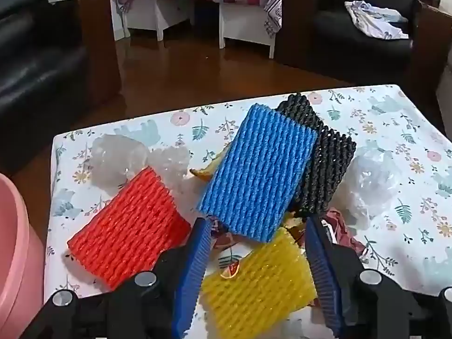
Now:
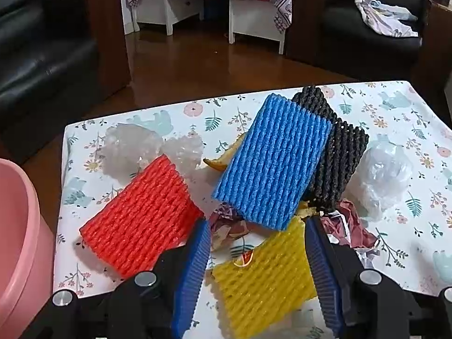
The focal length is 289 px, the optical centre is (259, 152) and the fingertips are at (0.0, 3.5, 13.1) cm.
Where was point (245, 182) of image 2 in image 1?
[229, 195]
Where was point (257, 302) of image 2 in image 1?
[244, 313]
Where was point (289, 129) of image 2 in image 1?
[273, 139]
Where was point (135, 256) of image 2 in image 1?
[122, 268]
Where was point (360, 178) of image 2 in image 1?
[348, 186]
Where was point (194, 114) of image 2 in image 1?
[181, 123]
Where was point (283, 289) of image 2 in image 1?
[270, 300]
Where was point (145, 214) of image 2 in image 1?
[132, 226]
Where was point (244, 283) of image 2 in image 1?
[231, 294]
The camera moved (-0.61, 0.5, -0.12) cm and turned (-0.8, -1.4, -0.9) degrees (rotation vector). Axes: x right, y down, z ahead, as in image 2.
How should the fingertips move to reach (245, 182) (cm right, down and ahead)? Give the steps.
Same point in image 1: (229, 195)
Lens distortion: small
With the camera's turn undone = (229, 195) rotated by (0.8, 1.4, 0.9) degrees = (236, 190)
Parallax in x = 236 - 245 = -9 px, too small to triangulate
Depth by eye ≈ 19.3 cm
Right of the camera = (x - centre x) * depth / focal length = (245 - 259) * 19.3 / 289 = -0.9 cm
Down from the camera = (y - centre y) * depth / focal length = (182 - 152) * 19.3 / 289 = 2.0 cm
Offset = (right, down, depth) - fingertips = (-0.9, 2.0, 19.3) - (0.0, 3.5, 13.1) = (-0.9, -1.5, 6.2) cm
Between the fingers? no
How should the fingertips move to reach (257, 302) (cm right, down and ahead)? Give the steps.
Same point in image 1: (244, 313)
Lens distortion: too large to triangulate
Depth by eye ≈ 17.0 cm
Right of the camera ≈ -0.2 cm
Down from the camera ≈ 9.8 cm
Offset = (right, down, depth) - fingertips = (-0.2, 9.8, 17.0) - (0.0, 3.5, 13.1) = (-0.2, 6.3, 3.9) cm
Between the fingers? no
